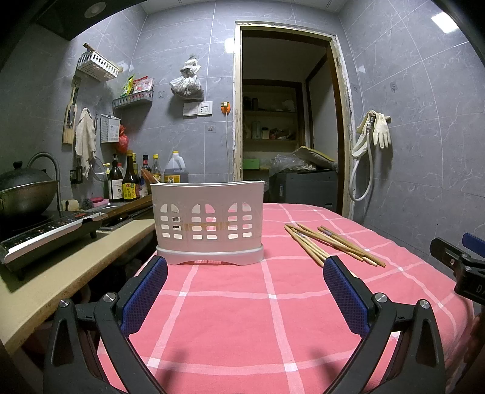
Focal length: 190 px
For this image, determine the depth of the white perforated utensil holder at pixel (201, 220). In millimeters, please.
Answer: 265 millimeters
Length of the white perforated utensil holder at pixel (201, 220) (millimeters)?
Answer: 172 millimeters
